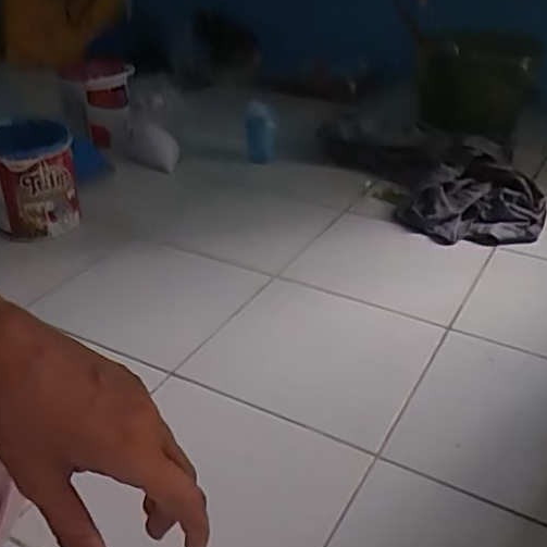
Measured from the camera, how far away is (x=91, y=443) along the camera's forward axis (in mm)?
296

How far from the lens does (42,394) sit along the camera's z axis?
0.29 metres

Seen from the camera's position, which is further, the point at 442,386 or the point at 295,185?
the point at 295,185

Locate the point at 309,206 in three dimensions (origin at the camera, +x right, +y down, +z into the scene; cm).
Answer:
(7.7, -14.6, 143.3)

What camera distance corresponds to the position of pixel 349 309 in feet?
3.79

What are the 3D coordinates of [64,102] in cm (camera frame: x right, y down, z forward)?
(-54.6, -44.6, 170.6)

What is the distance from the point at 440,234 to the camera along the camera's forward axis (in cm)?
135.6

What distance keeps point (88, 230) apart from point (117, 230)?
0.06m

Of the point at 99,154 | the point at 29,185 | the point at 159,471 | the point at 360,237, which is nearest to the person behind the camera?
the point at 159,471

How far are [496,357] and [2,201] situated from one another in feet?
3.15

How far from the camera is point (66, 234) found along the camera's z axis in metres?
1.38

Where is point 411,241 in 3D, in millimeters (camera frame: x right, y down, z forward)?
(285, -65, 1377)

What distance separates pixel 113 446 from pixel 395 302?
86.6cm

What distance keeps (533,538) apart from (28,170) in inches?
40.69

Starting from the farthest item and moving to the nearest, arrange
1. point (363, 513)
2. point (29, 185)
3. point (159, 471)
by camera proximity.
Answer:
point (29, 185), point (363, 513), point (159, 471)

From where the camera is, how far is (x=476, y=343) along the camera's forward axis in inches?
41.23

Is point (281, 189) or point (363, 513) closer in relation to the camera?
point (363, 513)

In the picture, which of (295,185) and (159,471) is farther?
(295,185)

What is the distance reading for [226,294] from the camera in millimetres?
1226

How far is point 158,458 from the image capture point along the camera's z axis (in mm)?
311

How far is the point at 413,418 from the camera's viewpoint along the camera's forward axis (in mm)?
937

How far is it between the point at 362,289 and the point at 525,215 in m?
0.48

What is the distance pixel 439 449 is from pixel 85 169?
1.17 meters
